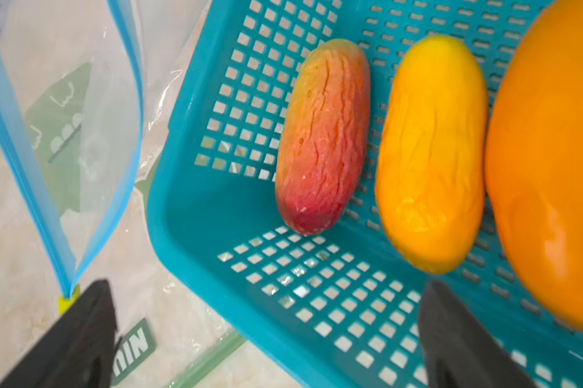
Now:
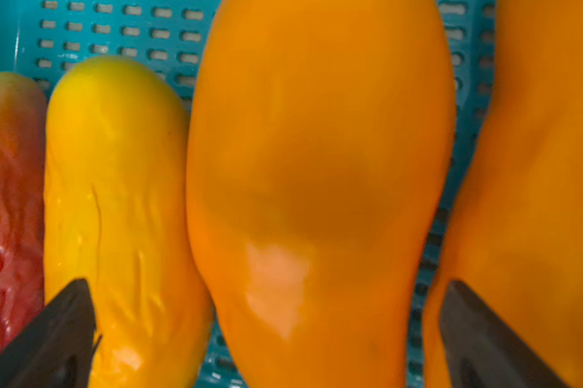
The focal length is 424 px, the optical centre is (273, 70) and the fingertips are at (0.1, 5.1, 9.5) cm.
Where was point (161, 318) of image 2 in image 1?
[467, 193]
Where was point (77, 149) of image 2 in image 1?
[424, 83]
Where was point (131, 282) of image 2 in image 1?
[452, 166]
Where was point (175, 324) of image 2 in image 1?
[472, 201]
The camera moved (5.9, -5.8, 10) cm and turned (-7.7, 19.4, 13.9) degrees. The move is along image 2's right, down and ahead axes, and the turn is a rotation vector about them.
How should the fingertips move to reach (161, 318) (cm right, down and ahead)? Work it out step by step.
In image 1: (467, 193)
Lens distortion: small
Corrected for the turn = (467, 193) rotated by (7.7, -19.4, -13.9) degrees = (324, 97)
Shift in y = 97 - 318 = -221 px
Pixels from centre = 97 - 70 = 27 px
Depth = (focal length · move down - pixels from centre · move ahead) / shift = (424 · (-5.8) - 27 · 10) / (-221) = (-2459.2 - 270) / (-221) = -2729.2 / (-221) = 12.3 cm
Right of the camera ≈ -3.3 cm
Down from the camera ≈ 6.7 cm
Offset = (right, down, depth) - fingertips = (-3.3, 6.7, 12.3) - (0.1, 5.1, 9.5) = (-3.4, 1.6, 2.8) cm
If I closed now, would that point be between the fingertips? no
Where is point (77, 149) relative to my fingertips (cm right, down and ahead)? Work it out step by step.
In image 1: (424, 83)
Lens distortion: small
Corrected for the turn = (424, 83) rotated by (7.7, -19.4, -13.9) degrees = (268, 9)
Shift in x = 268 - 77 = 191 px
Pixels from centre = 268 - 273 = -5 px
Depth = (focal length · move right - pixels from centre · move ahead) / shift = (424 · 5.9 - (-5) · 10) / 191 = (2501.6 - (-50)) / 191 = 2551.6 / 191 = 13.4 cm
Right of the camera ≈ -6.2 cm
Down from the camera ≈ 2.3 cm
Offset = (right, down, depth) - fingertips = (-6.2, 2.3, 13.4) - (0.1, 5.1, 9.5) = (-6.3, -2.8, 3.9) cm
If I closed now, would that point be between the fingertips? no
